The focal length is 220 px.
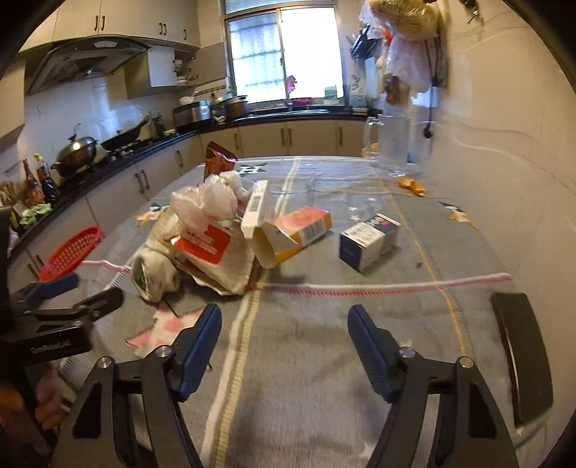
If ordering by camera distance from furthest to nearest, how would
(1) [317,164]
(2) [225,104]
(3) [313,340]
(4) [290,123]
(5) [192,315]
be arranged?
(2) [225,104], (4) [290,123], (1) [317,164], (5) [192,315], (3) [313,340]

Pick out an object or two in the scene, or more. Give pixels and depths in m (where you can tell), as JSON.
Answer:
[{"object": "small blue-and-white box", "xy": [369, 243], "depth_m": 0.217}, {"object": "brown snack packet", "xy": [218, 162], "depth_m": 0.244}, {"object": "clear plastic bag", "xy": [207, 203]}, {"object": "opened orange carton", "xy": [288, 234]}]

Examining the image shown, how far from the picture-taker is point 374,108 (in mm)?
1389

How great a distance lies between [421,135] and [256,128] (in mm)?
1183

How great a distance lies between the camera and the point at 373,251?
22.9 centimetres

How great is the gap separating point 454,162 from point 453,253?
1.500ft

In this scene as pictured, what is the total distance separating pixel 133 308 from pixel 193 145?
166.6cm

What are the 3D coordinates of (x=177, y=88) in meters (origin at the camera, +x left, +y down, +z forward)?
(1.039, -1.567, 1.552)

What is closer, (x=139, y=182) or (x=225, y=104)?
(x=139, y=182)

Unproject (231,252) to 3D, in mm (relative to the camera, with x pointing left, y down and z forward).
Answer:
(54, 4, 224)

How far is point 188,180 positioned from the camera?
0.54 meters

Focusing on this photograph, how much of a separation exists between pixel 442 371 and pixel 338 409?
0.313 ft

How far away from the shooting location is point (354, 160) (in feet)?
1.87

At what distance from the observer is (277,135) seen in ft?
4.87

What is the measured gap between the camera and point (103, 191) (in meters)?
0.79

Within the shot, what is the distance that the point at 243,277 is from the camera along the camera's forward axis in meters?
0.22

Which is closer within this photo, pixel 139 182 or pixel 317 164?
pixel 317 164

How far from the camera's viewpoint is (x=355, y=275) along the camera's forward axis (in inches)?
9.06
